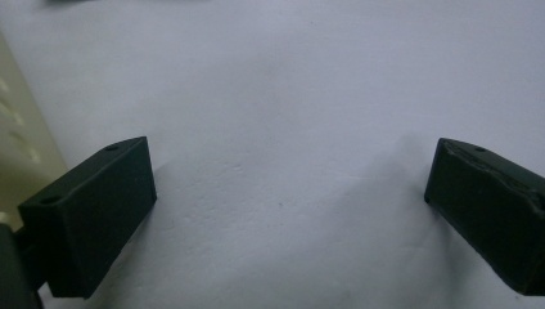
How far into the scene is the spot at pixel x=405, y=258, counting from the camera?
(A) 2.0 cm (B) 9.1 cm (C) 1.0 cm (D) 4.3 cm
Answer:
(B) 9.1 cm
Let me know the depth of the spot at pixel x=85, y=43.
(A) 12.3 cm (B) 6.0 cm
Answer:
(A) 12.3 cm
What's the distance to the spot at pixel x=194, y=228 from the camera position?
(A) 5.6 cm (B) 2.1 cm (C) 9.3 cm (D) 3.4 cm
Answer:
(C) 9.3 cm
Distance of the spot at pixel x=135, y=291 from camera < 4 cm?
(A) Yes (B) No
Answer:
(B) No
